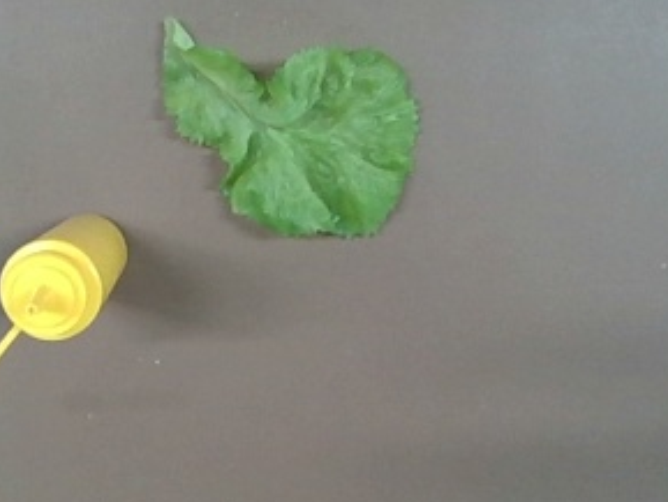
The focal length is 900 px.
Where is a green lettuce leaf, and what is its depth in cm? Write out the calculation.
Pixel: (315, 142)
Edges: (173, 118), (411, 155)
Size in the image = √((411 - 173)² + (155 - 118)²) = 241 px
Physical size ≈ 14.3 cm
Depth = focal length × physical size / size in the image = 900 × 14.3 / 241 = 53.4 cm
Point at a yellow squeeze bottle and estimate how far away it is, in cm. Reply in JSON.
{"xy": [58, 281], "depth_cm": 40.1}
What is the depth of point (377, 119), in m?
0.528
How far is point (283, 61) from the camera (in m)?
0.529
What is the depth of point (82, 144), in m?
0.540
